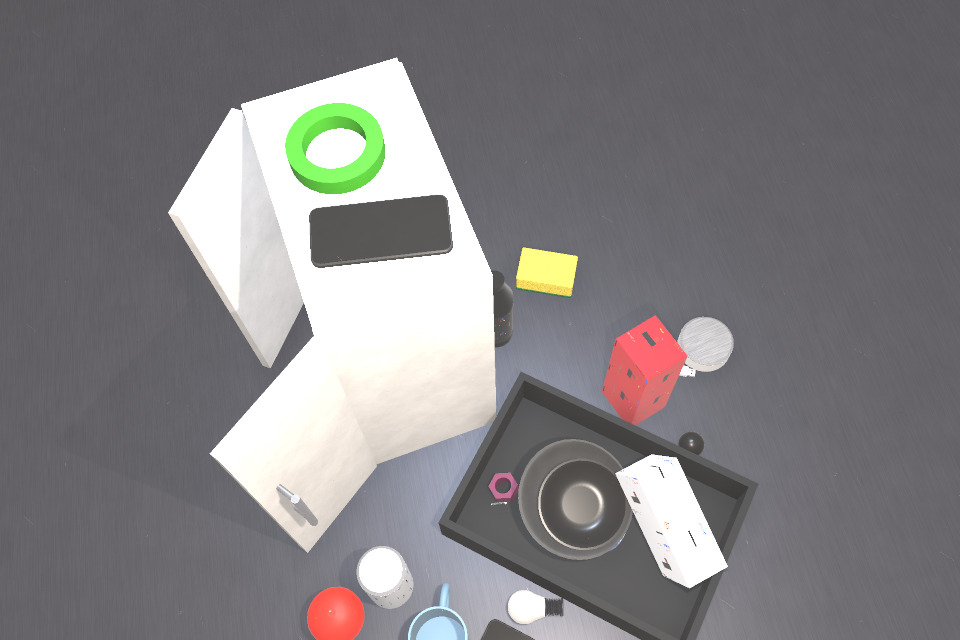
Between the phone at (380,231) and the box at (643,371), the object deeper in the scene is the box.
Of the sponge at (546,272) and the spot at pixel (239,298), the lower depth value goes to the spot at pixel (239,298).
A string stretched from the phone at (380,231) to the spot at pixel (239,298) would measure 0.35 meters.
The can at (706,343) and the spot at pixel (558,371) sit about 0.24 meters from each other.
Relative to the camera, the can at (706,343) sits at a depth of 1.44 meters.
